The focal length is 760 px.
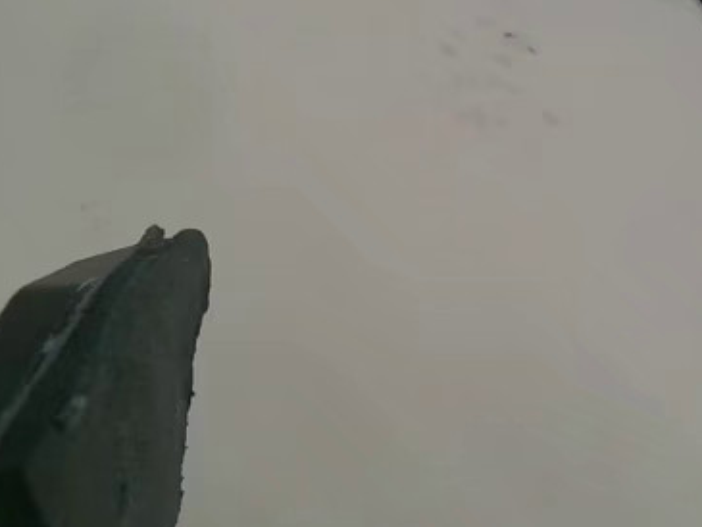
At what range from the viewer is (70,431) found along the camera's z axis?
0.06 m

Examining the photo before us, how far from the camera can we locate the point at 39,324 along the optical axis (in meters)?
0.07

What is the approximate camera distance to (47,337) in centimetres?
6.7

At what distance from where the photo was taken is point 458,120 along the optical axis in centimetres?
27.4

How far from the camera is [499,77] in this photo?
0.30 m

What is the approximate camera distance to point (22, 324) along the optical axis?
0.226 feet

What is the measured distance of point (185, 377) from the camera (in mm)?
98

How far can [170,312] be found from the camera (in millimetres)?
88
